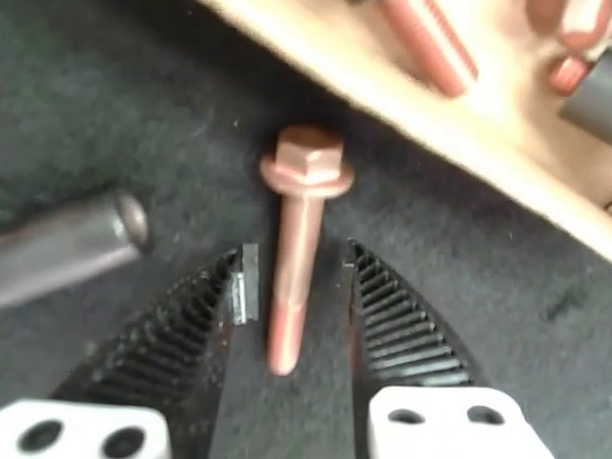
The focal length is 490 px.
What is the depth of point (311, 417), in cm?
15.6
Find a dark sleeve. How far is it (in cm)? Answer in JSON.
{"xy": [58, 249], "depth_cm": 11.8}
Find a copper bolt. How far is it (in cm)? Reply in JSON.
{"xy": [305, 172], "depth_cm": 11.4}
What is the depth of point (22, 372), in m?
0.142
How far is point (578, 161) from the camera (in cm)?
12.7
